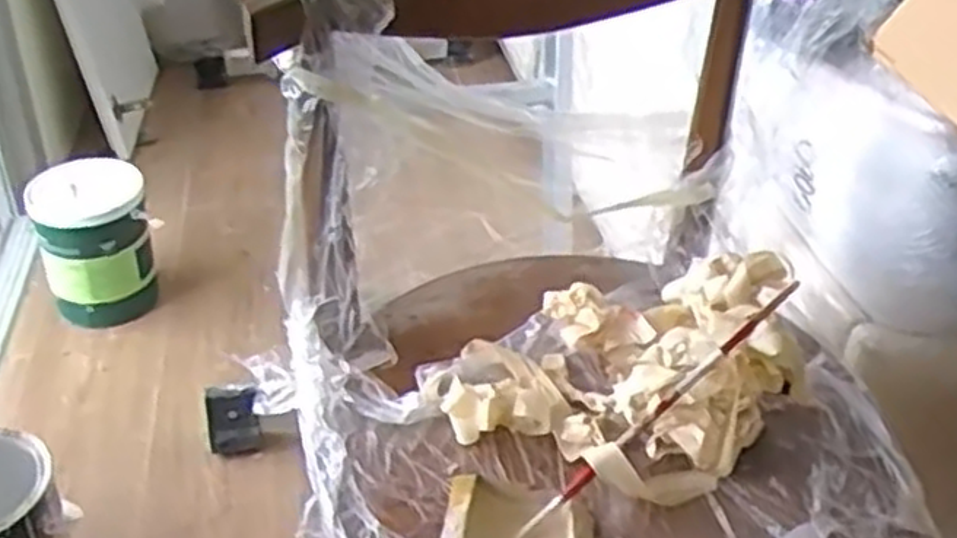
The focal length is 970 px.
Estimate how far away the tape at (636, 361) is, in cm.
77.9
